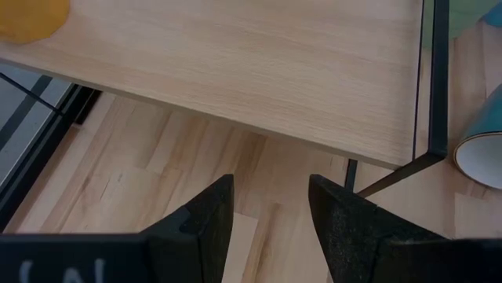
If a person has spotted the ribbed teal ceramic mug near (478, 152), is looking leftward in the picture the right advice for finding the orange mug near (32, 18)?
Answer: yes
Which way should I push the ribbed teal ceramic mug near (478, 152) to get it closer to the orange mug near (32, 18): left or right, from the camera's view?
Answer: left
